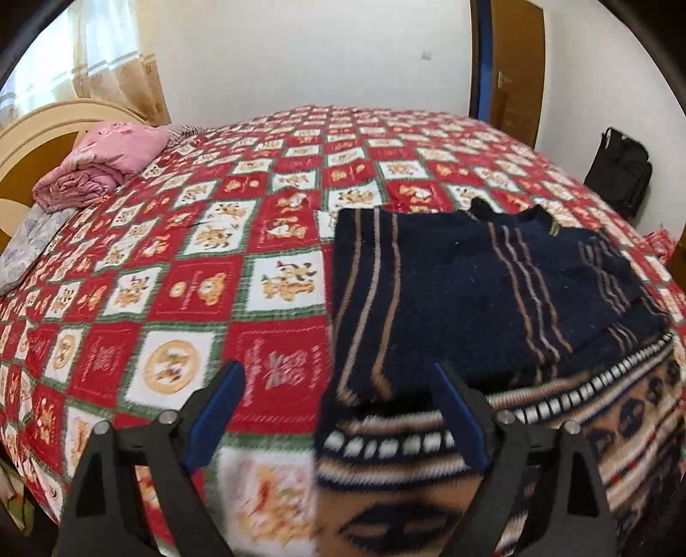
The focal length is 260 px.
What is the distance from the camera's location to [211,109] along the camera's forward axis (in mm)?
1521

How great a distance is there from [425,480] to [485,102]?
2.682 m

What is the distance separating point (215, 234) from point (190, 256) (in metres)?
0.049

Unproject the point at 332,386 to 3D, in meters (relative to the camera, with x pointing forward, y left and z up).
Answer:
(0.144, 0.001, -0.054)

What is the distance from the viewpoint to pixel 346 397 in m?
0.134

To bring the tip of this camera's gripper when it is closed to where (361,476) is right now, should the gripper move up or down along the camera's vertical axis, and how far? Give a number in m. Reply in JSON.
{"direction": "down", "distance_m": 0.065}

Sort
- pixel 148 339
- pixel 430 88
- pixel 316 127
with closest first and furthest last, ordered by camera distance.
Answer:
pixel 148 339
pixel 316 127
pixel 430 88

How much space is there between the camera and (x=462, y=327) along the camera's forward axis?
0.154m

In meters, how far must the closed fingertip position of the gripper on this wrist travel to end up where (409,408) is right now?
0.054

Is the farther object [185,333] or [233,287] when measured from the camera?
[233,287]

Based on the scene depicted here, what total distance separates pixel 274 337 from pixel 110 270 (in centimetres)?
29.6

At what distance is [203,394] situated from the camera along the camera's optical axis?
77mm

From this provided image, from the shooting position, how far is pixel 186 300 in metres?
0.228

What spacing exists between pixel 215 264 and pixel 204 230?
86mm

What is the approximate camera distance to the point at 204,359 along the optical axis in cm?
18.4

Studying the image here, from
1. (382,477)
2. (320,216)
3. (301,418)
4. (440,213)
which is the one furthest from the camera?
(320,216)

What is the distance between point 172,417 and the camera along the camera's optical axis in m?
0.063

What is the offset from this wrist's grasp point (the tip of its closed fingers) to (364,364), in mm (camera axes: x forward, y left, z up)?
(14, -17, -6)

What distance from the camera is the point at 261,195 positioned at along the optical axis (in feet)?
1.261

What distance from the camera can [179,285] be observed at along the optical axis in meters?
0.242

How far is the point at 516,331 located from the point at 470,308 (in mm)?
39

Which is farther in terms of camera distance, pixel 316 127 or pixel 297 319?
pixel 316 127

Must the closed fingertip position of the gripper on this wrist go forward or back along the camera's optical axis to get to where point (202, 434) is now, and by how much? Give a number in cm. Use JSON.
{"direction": "back", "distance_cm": 6.8}

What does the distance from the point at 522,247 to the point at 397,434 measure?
0.709 feet

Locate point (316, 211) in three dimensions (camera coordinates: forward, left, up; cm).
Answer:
(33.0, 2.4, 10.5)

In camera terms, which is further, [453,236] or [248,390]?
[453,236]

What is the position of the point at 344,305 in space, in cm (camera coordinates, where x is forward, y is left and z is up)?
(18.6, -0.7, -0.9)
